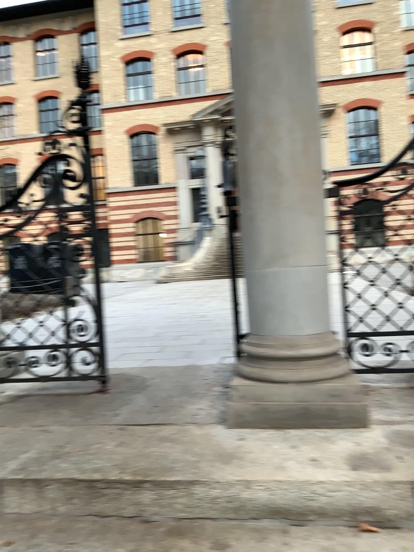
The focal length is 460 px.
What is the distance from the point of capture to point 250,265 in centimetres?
203

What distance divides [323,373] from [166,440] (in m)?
0.70

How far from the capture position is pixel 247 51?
1996 mm

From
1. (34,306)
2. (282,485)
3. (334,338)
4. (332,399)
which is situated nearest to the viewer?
(282,485)

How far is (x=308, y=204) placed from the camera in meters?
1.98

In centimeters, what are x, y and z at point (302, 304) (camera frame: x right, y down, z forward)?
(41, 15, 197)

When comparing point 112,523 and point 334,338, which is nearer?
point 112,523

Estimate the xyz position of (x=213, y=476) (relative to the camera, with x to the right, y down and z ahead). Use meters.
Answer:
(0.02, 0.68, 1.51)

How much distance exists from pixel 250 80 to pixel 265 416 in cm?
143

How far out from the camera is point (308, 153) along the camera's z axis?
1989 mm

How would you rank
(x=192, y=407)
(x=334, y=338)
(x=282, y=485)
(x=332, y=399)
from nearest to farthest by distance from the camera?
(x=282, y=485)
(x=332, y=399)
(x=334, y=338)
(x=192, y=407)

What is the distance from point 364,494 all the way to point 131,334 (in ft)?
11.2

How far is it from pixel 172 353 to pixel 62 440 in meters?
1.88

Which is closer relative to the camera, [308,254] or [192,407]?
[308,254]

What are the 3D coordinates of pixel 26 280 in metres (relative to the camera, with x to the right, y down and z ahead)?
(-1.10, 0.06, 2.81)

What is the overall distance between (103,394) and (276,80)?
1848 mm

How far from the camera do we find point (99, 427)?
6.66 ft

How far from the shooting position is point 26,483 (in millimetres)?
1604

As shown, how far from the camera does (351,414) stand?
1.85 meters

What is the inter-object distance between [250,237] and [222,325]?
9.09 ft

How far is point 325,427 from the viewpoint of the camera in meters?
1.83

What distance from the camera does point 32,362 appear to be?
2.79 m
